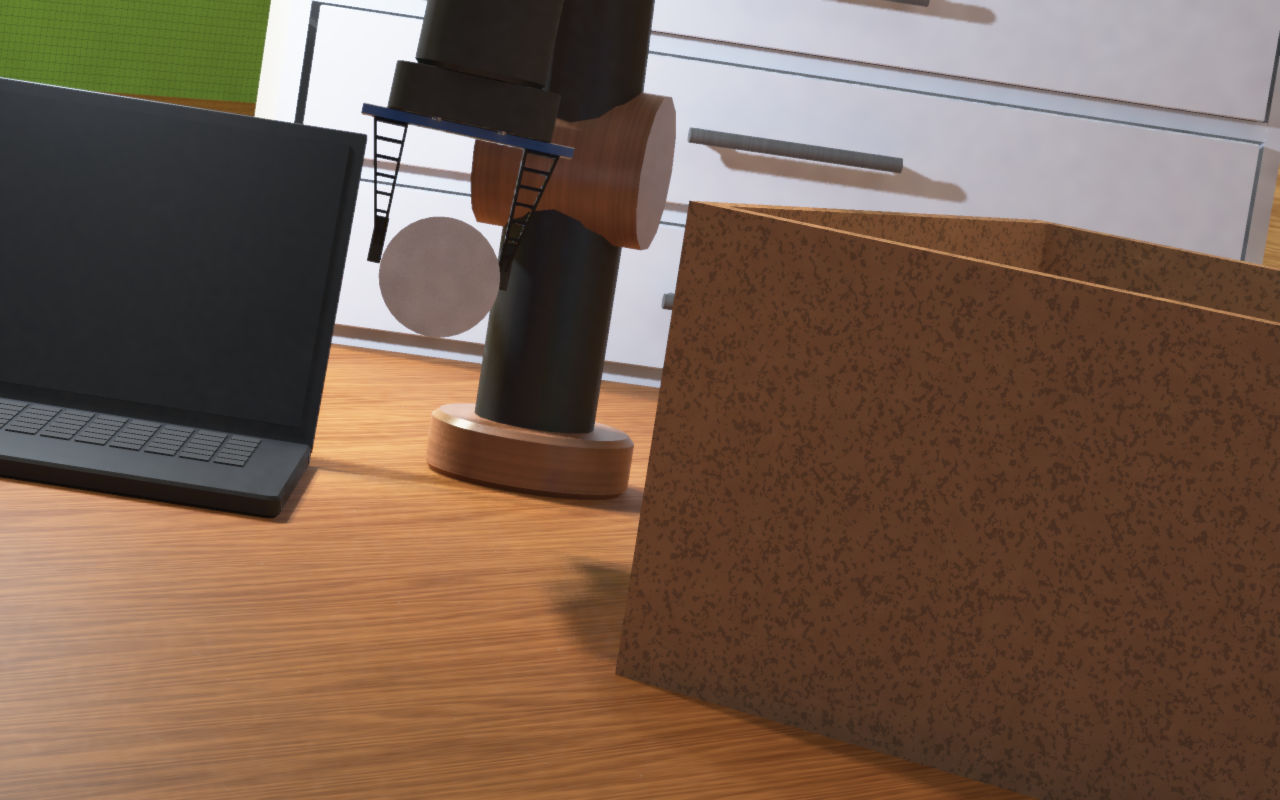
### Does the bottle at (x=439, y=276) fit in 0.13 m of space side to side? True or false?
true

